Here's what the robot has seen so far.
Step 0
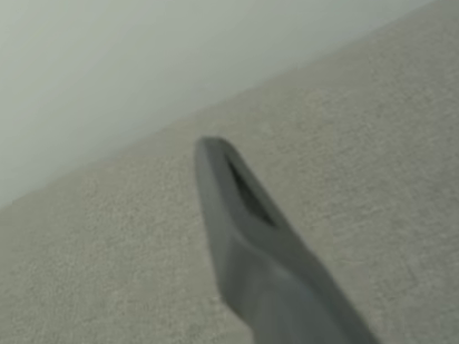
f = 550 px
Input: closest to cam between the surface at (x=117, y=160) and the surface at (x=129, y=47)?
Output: the surface at (x=117, y=160)
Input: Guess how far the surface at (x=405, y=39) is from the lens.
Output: 41.4 cm
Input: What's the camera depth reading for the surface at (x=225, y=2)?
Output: 59.4 cm
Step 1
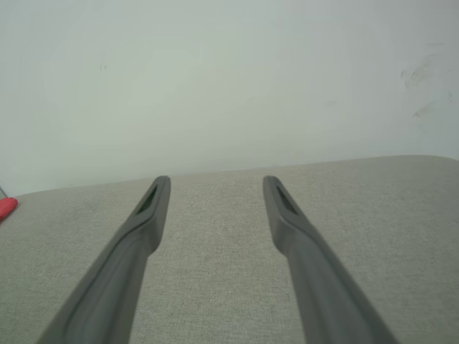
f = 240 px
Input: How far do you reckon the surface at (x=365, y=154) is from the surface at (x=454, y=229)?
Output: 36.9 cm
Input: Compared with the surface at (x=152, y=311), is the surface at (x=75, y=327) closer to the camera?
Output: yes
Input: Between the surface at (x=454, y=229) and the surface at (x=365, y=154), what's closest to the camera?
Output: the surface at (x=454, y=229)
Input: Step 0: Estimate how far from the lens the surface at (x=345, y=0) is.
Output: 60.6 cm
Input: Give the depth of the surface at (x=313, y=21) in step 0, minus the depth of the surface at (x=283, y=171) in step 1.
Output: 16.0 cm
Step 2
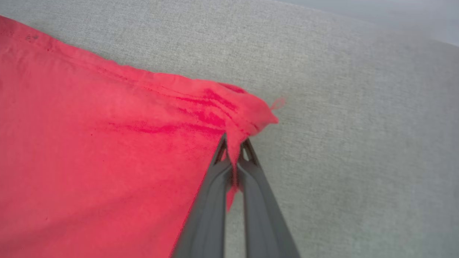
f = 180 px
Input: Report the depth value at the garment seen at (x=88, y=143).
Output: 17.3 cm
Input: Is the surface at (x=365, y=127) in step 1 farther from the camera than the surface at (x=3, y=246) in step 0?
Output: yes
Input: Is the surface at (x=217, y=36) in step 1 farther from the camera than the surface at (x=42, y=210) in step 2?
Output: yes
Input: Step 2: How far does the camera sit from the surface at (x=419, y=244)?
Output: 17.0 cm
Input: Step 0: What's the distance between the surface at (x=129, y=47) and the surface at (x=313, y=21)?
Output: 20.1 cm
